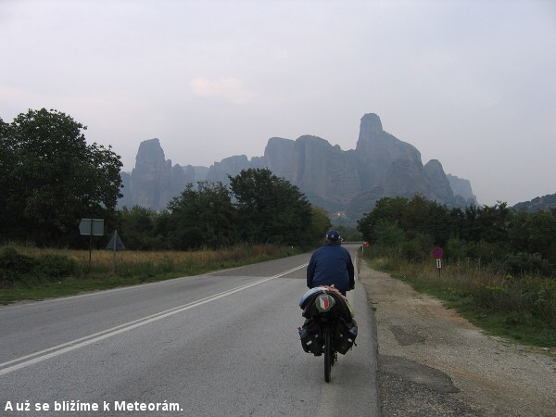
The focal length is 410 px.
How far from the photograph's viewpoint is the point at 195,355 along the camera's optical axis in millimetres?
5645

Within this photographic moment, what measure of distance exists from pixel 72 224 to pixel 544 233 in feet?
169

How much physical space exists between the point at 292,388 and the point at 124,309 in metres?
6.31

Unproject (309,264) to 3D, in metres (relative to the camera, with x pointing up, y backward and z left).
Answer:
(-0.76, -5.56, -0.43)

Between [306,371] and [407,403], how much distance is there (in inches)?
54.3

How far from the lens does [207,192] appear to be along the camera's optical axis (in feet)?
186

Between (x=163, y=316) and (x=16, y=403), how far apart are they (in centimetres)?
482

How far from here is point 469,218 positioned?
55.6m

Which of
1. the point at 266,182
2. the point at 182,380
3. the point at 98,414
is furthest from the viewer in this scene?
the point at 266,182

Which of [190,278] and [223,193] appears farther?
[223,193]

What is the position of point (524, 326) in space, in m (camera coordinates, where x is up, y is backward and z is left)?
(-2.30, -8.00, -4.82)

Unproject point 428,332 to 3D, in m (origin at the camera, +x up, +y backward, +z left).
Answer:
(-2.36, -7.82, -2.87)

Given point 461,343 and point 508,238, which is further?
point 508,238

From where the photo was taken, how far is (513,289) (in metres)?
10.2

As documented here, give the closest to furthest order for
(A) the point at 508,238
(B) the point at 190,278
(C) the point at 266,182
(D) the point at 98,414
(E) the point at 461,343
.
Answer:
(D) the point at 98,414, (E) the point at 461,343, (B) the point at 190,278, (A) the point at 508,238, (C) the point at 266,182

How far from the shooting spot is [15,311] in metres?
9.23

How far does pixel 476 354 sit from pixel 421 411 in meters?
2.87

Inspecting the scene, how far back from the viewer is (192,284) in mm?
16500

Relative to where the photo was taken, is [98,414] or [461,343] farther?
[461,343]

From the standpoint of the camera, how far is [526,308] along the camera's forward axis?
878 centimetres

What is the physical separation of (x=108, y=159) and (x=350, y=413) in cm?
4502

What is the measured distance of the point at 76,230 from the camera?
1550 inches

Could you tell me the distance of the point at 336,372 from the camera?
5.20 meters
